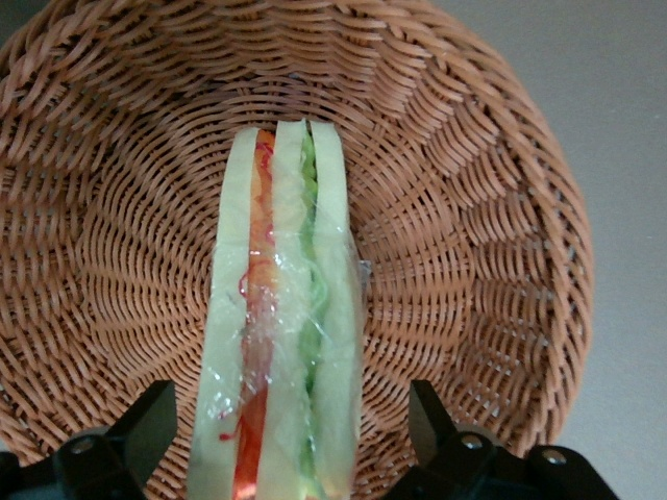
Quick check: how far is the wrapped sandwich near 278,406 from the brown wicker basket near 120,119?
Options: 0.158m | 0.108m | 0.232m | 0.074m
0.158m
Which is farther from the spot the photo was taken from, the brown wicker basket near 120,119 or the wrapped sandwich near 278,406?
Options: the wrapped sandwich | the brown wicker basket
the brown wicker basket
